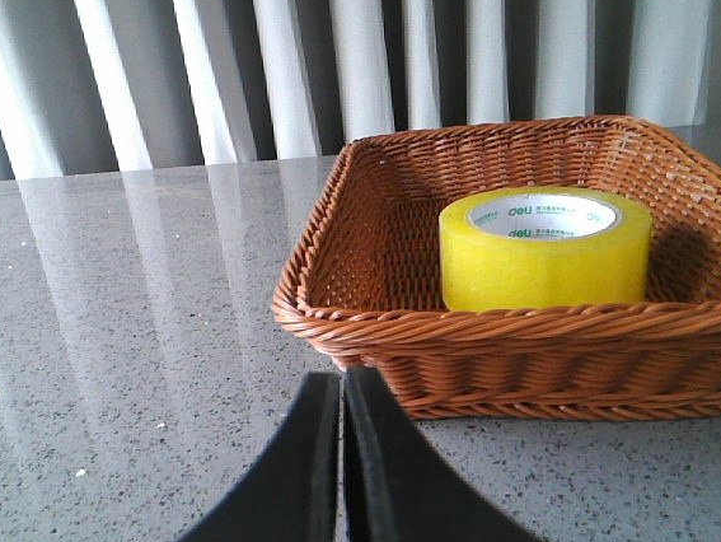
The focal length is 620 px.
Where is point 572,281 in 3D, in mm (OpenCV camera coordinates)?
(101, 5, 299)

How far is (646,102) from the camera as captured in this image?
0.711 metres

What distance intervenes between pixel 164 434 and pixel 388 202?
0.284 metres

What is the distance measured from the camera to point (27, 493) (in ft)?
0.903

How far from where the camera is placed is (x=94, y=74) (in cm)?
75.5

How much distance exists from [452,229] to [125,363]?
0.203 metres

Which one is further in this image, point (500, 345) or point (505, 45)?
point (505, 45)

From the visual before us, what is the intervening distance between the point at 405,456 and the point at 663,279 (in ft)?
1.106

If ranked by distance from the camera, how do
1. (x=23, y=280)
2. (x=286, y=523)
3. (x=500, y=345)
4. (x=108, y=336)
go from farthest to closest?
(x=23, y=280)
(x=108, y=336)
(x=500, y=345)
(x=286, y=523)

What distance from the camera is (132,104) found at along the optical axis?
0.742m

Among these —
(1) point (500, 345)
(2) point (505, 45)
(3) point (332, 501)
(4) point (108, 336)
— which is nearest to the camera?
(3) point (332, 501)

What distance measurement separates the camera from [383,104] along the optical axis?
0.734 m

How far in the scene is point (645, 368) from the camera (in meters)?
0.258

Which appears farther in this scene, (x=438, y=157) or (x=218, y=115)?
(x=218, y=115)

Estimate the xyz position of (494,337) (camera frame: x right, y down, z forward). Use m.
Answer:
(0.051, 0.026, 0.241)

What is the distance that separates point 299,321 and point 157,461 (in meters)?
0.098

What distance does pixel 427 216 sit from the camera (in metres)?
0.495

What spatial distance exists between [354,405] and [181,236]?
1.571ft

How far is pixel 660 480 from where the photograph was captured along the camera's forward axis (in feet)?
0.815

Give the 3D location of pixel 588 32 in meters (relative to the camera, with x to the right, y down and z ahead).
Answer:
(0.247, -0.259, 0.676)

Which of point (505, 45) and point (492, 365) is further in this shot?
point (505, 45)

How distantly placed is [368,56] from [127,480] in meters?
0.558

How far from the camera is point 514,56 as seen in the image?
71.2 cm
